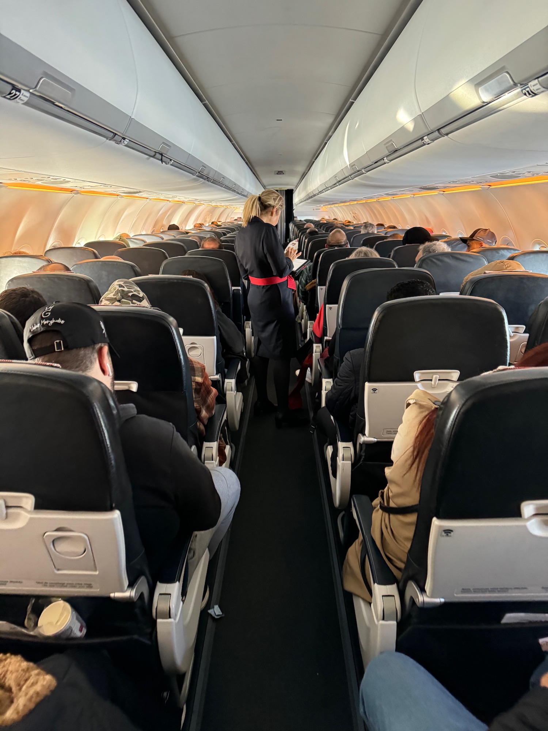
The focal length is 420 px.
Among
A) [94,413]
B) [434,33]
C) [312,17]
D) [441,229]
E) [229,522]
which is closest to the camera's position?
[94,413]

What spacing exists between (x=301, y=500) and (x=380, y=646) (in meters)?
1.81

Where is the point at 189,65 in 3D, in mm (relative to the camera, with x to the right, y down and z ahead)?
(-1006, -3584, 5027)

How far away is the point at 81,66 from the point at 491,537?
3.26 metres

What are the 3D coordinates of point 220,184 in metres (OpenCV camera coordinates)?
(-1.26, -4.25, 9.88)

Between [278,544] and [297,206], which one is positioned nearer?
[278,544]

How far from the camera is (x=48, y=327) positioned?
1364 millimetres

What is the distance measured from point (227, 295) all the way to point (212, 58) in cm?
280

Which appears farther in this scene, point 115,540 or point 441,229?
point 441,229

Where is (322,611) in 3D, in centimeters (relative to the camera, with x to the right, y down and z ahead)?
(27, 134, 230)

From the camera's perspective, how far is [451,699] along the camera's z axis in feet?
3.75

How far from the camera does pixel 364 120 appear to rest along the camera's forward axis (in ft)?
18.4

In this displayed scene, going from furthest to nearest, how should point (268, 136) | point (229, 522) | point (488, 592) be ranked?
point (268, 136), point (229, 522), point (488, 592)

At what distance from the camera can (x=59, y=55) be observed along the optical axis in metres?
2.37

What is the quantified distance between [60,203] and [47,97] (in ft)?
26.0

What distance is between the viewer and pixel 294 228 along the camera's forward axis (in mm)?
19344

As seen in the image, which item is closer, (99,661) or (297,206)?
(99,661)

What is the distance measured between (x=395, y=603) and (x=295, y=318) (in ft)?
9.94

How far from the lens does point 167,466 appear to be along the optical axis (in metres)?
1.35

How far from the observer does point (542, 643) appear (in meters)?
1.18

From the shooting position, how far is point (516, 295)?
3.03 metres

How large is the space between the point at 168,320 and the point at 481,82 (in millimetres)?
2302

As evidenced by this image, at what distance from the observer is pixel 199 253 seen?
5457mm
